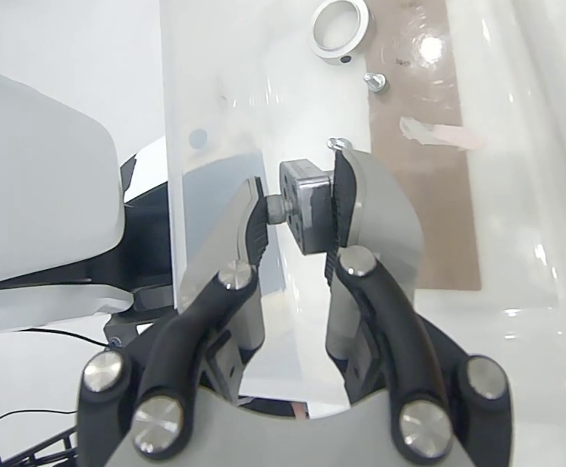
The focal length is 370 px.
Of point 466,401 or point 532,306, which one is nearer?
point 466,401

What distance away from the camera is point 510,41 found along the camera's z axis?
20.0 cm

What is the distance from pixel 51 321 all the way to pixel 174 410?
36.8cm

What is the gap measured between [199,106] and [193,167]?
47 mm

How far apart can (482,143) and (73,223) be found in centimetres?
32.3

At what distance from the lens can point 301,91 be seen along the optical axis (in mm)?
275

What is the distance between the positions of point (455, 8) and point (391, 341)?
235mm

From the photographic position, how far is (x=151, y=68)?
4.783ft

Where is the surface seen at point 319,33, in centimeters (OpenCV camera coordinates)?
(3.1, -15.3, 26.0)

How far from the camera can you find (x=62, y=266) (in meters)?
0.350

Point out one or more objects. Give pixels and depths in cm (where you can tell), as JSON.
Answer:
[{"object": "small screw", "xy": [376, 82], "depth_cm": 23.1}, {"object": "small grey block", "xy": [310, 209], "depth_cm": 11.8}, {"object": "brown sheet", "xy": [426, 173], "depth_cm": 22.8}, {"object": "metal ring", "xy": [341, 29]}, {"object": "clear tray", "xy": [557, 192]}]

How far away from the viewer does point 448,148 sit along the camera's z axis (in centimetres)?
22.0

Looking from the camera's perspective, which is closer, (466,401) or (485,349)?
(466,401)

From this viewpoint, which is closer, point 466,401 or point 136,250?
point 466,401

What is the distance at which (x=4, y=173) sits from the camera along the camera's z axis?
10.33 inches

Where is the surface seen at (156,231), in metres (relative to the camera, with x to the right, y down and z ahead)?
(-0.268, -0.004, 0.810)

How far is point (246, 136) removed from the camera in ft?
0.933

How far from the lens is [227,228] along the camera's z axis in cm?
10.7
